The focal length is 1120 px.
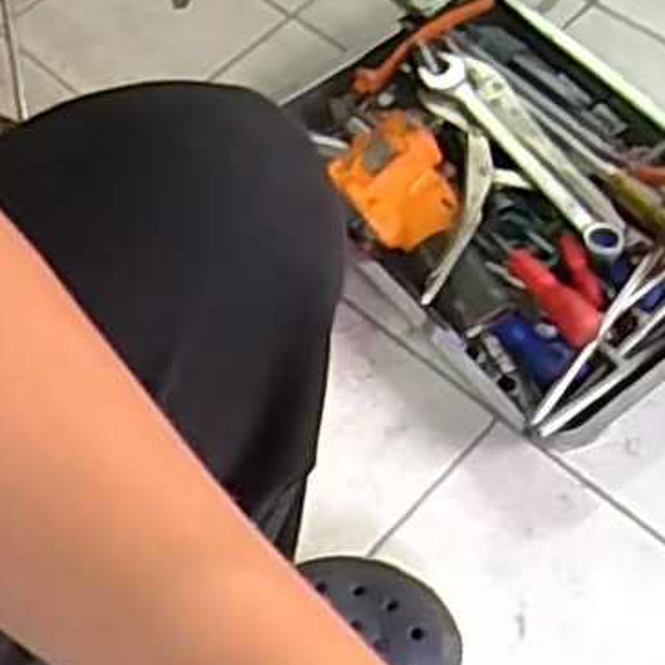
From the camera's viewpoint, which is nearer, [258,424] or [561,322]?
[258,424]

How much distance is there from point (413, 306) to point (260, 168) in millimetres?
506

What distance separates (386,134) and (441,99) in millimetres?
65

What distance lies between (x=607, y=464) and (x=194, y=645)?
0.636 meters

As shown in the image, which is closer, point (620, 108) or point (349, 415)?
point (349, 415)

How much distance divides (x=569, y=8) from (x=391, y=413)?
45.9 cm

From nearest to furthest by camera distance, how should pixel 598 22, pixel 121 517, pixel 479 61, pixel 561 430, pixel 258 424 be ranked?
1. pixel 121 517
2. pixel 258 424
3. pixel 561 430
4. pixel 479 61
5. pixel 598 22

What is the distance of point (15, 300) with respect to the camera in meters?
0.262

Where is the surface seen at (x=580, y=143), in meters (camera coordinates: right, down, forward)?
(0.194, -0.149, 0.889)

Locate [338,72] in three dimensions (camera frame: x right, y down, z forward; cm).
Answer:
(0.5, -22.2, 94.9)

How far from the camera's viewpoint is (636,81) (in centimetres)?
101.4

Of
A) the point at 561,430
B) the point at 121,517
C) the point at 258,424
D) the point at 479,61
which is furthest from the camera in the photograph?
the point at 479,61

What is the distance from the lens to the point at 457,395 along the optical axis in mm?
836

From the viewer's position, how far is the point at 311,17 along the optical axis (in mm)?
1058

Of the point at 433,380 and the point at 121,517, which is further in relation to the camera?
the point at 433,380

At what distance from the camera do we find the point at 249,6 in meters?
1.045

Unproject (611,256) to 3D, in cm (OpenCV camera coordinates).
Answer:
(20.2, -5.6, 82.8)

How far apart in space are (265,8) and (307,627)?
895 mm

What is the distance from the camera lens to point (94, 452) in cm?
24.3

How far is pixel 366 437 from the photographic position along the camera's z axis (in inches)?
32.88

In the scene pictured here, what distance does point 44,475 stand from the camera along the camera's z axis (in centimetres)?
23.6

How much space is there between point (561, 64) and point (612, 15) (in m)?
0.105

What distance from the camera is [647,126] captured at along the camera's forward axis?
93.0 centimetres
